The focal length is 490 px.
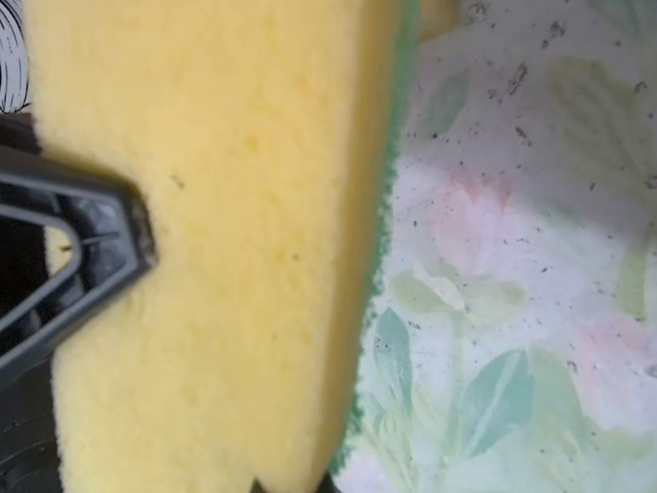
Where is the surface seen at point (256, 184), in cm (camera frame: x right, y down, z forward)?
(-1.1, -0.9, 7.3)

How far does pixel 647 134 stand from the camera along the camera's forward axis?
182mm

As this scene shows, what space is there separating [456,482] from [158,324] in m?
0.191

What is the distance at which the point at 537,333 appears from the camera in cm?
20.9

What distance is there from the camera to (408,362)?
0.823ft

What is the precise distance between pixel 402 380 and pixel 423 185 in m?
0.090

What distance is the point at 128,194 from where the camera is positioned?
3.21 inches

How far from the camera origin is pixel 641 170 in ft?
0.600

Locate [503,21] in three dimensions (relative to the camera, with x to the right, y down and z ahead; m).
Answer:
(0.074, -0.090, 0.213)

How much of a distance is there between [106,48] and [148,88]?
0.036 ft

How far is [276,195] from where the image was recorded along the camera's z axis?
7.2 cm

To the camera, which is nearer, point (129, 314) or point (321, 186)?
point (321, 186)

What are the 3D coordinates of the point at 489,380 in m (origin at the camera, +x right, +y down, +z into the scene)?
(0.069, 0.054, 0.223)

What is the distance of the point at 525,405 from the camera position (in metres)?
0.214

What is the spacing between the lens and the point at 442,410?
239 millimetres

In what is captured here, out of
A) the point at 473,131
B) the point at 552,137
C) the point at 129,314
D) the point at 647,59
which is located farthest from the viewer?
the point at 473,131

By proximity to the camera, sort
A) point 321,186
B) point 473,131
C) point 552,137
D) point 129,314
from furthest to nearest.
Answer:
1. point 473,131
2. point 552,137
3. point 129,314
4. point 321,186

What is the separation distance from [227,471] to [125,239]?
42 millimetres

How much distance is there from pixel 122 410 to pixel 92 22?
0.070 metres

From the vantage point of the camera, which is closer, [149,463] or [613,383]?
[149,463]

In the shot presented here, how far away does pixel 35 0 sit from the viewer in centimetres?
8.4

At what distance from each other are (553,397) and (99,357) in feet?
0.576

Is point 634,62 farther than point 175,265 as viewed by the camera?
Yes
